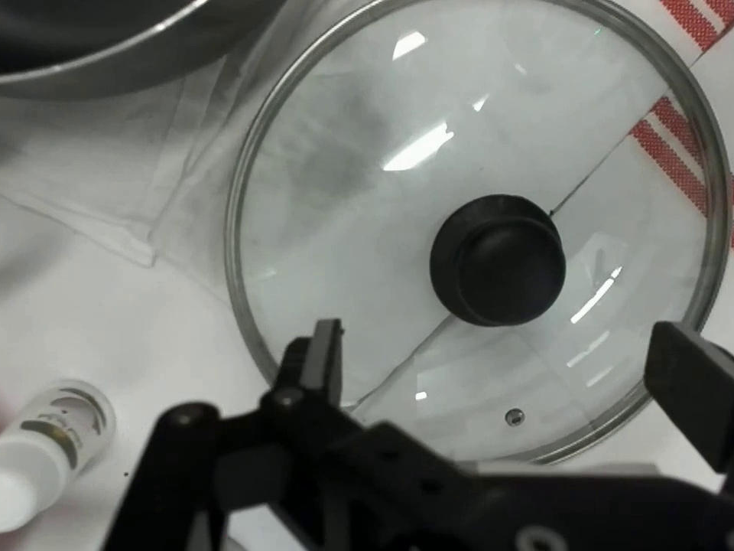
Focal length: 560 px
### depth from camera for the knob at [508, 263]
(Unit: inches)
9.1

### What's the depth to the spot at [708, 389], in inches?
5.1

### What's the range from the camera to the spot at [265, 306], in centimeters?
29.0

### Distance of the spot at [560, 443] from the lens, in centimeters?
30.3

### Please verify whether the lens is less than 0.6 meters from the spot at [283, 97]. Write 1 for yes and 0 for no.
1

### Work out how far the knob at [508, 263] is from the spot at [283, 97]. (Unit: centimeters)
13.2

